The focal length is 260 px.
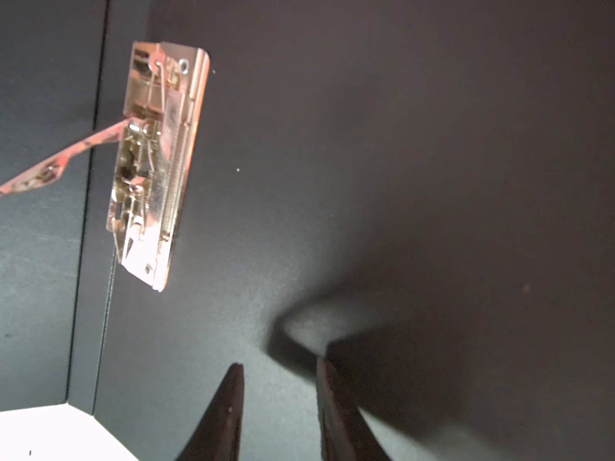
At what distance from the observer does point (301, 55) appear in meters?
0.087

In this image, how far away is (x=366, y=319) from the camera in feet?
0.307

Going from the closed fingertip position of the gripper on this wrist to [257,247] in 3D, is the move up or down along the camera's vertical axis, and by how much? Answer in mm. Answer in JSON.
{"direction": "up", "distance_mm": 44}

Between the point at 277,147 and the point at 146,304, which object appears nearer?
the point at 277,147

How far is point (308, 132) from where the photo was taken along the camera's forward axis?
0.090m

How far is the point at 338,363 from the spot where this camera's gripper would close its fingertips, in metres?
0.025

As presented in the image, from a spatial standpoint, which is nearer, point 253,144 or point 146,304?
point 253,144

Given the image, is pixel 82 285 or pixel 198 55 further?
pixel 82 285

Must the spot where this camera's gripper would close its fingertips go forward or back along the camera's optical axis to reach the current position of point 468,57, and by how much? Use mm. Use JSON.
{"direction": "back", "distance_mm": 18}

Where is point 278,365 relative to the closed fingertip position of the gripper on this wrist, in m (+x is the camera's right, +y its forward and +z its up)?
(0.001, 0.013, -0.002)

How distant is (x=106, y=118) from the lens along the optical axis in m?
0.110

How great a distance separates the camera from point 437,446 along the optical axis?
0.304 ft

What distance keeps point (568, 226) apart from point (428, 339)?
0.046m

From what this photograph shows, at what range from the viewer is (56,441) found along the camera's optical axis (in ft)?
0.566

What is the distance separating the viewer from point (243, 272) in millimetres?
106

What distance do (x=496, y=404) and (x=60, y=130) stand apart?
0.641 feet

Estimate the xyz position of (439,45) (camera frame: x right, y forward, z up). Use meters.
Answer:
(0.036, 0.077, 0.048)

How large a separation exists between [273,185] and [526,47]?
0.252ft

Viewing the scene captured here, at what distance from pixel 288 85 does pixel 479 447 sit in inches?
4.99

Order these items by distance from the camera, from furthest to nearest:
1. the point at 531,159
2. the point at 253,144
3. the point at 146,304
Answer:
the point at 146,304, the point at 253,144, the point at 531,159

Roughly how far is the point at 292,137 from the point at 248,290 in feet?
0.195

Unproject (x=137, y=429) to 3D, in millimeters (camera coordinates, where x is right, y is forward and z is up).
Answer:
(-97, 137, -107)

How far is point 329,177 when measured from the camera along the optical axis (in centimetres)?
9.0

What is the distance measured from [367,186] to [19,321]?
18.1 cm

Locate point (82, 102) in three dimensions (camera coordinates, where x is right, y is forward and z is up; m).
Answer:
(-0.104, 0.107, 0.055)

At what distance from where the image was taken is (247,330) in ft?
0.357

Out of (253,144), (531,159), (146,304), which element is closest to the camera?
(531,159)
